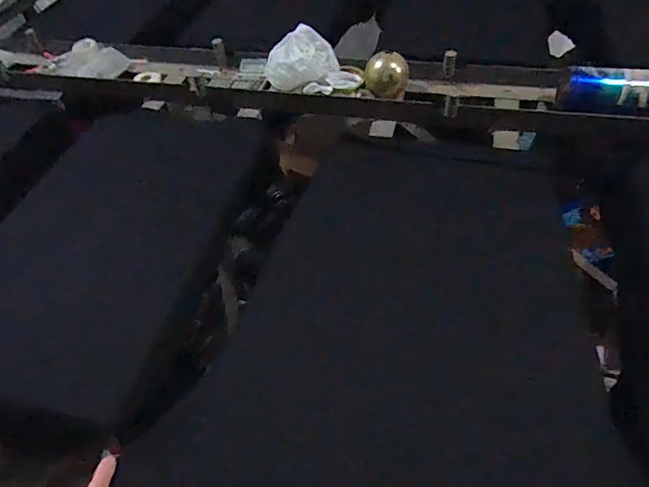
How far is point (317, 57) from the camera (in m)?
0.928
